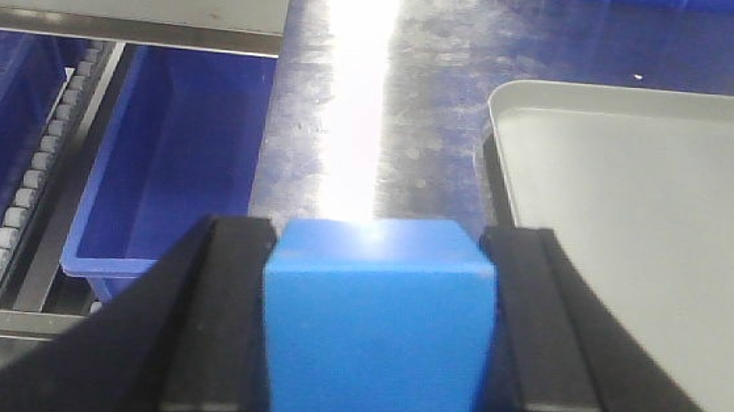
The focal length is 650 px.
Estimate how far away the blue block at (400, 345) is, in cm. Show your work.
True size: about 3.2 cm
Opposite edges: (265, 345), (489, 346)
Size in pixels = sqrt((489 - 265)^2 + (346 - 345)^2) = 224 px
Depth = focal length * true size / size in pixels = 650 * 3.2 / 224 = 9.3 cm
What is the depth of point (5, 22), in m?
0.626
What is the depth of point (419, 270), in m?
0.091
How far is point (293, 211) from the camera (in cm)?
34.3
